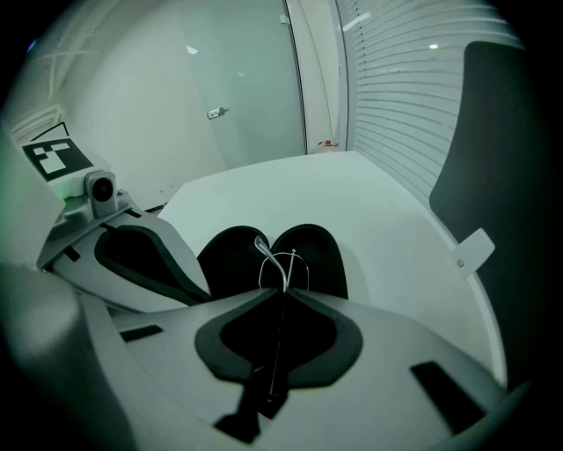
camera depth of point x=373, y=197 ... 19.2 cm
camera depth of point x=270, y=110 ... 91.8 cm
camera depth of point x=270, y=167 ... 33.1 cm
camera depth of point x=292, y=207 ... 20.8 cm
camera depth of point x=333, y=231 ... 16.3 cm
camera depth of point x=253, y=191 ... 26.1 cm
